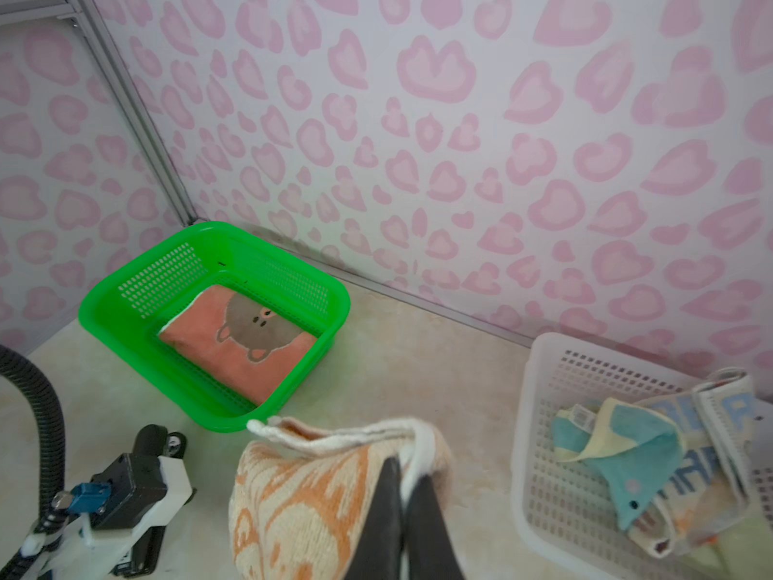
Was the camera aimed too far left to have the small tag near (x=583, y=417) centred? yes
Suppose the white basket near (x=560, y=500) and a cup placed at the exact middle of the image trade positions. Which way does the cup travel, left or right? right
